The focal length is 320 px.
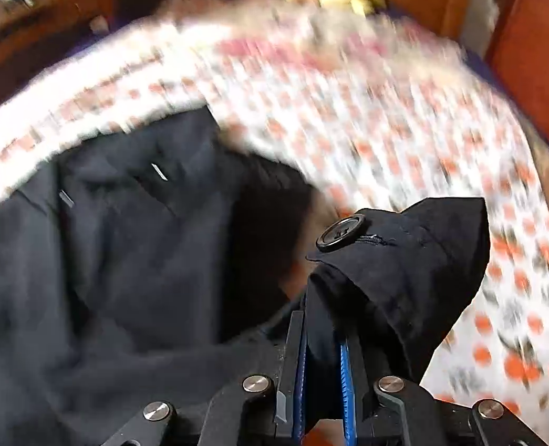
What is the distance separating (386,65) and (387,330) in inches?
36.49

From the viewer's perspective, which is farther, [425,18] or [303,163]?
[425,18]

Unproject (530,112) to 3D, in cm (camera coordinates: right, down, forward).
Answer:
(82.2, -38.7, 81.5)

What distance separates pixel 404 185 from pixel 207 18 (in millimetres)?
1169

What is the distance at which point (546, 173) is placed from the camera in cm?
44.0

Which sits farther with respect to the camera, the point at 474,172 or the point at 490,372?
the point at 474,172

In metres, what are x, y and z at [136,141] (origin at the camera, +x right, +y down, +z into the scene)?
(-0.193, -0.113, 0.423)

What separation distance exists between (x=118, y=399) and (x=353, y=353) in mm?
217

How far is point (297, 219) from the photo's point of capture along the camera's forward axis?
347 mm

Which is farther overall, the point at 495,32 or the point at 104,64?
the point at 495,32

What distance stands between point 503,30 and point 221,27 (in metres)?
1.185

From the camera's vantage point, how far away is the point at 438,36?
4.775 feet

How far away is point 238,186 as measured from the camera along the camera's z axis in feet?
1.130

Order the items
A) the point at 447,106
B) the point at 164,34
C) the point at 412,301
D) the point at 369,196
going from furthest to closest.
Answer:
the point at 164,34, the point at 447,106, the point at 369,196, the point at 412,301

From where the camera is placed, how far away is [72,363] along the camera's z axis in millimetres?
223

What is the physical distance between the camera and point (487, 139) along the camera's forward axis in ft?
1.717

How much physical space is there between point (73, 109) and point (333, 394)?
2.269 ft

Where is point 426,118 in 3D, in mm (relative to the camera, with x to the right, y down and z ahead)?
(296, -213, 593)

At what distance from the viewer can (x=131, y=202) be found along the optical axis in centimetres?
34.6

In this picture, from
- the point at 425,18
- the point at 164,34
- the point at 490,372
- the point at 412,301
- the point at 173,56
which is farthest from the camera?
the point at 425,18

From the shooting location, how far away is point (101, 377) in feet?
0.727

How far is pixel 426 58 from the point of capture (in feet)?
3.214

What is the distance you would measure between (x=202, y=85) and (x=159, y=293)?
0.495 meters
